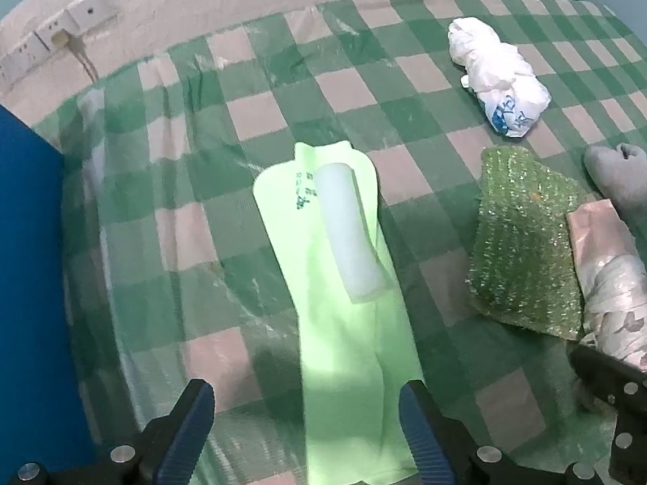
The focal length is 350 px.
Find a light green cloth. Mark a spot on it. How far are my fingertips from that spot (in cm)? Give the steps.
Where the fingertips would meet: at (303, 384), depth: about 13.1 cm
Light green cloth: at (358, 353), depth: about 14.9 cm
Forward = object depth - fingertip depth = 14.9 - 13.1 = 1.8 cm
Right of the fingertips: about 2.4 cm
Down from the fingertips: about -0.9 cm
Total distance = sqrt(forward^2 + right^2 + down^2) = sqrt(1.8^2 + 2.4^2 + (-0.9)^2) = 3.1 cm
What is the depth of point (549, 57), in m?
0.191
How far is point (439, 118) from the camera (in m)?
0.187
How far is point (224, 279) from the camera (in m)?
0.163
